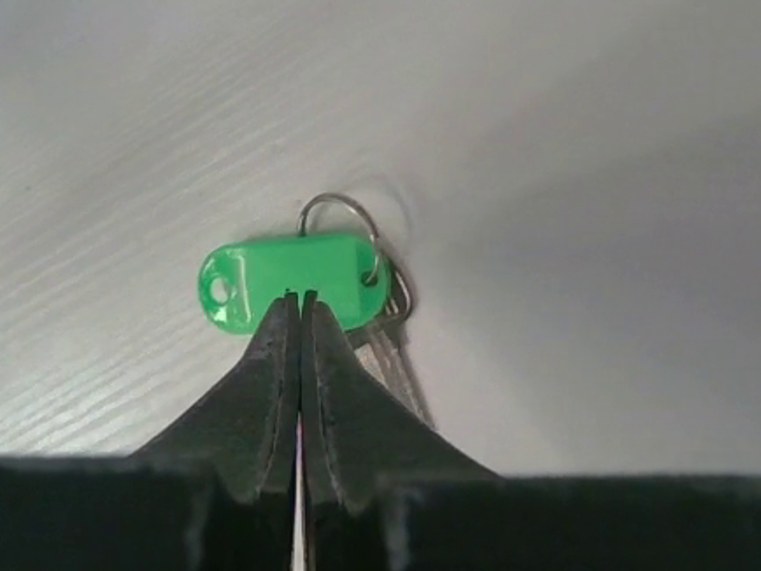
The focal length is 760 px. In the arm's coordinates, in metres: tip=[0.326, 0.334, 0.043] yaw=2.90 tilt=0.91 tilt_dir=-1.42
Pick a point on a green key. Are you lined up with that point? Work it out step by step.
Green key: pixel (330, 263)
Where the gripper would land, going straight down: (359, 291)
Error right in the picture ≈ -0.003 m
Error up in the picture ≈ 0.008 m
Picture right, in the arm's axes = (cos(yaw), sin(yaw)) = (cos(2.90), sin(2.90)) = (-0.971, 0.239)
Picture up, in the arm's axes = (-sin(yaw), cos(yaw)) = (-0.239, -0.971)
Move = error right × picture right + error up × picture up = -0.003 × (-0.971, 0.239) + 0.008 × (-0.239, -0.971) = (0.001, -0.008) m
Target = tip + move = (0.326, 0.334) + (0.001, -0.008) = (0.327, 0.326) m
Distance to move = √(0.001² + (-0.008)²) = 0.008 m
Lined up (within 0.02 m)? 0.008 < 0.02, so yes
